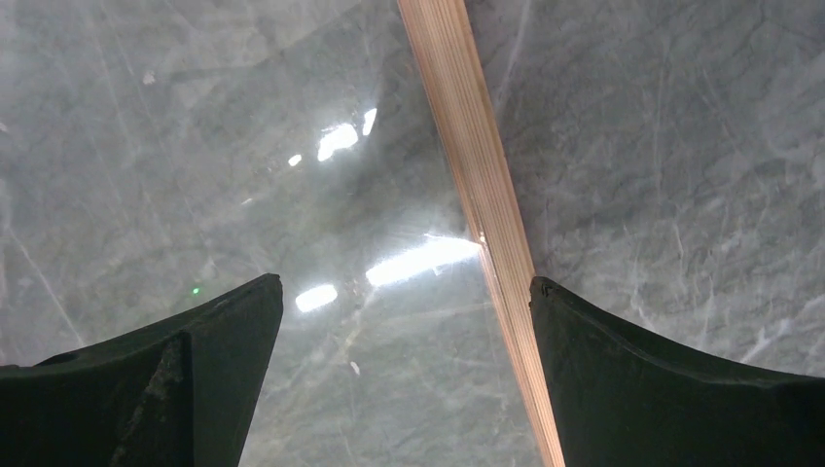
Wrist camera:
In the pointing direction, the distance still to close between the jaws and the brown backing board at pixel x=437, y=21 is 2.4 inches.
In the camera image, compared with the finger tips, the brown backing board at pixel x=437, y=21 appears higher.
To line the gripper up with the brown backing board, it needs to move 0.4 inches right.
